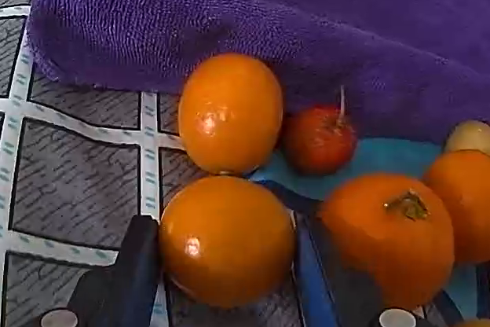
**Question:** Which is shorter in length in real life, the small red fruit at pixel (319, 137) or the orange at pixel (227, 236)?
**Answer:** small red fruit

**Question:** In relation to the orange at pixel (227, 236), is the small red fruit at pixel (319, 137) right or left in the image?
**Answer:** right

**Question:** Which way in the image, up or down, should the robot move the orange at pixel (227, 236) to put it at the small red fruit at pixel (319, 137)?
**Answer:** up

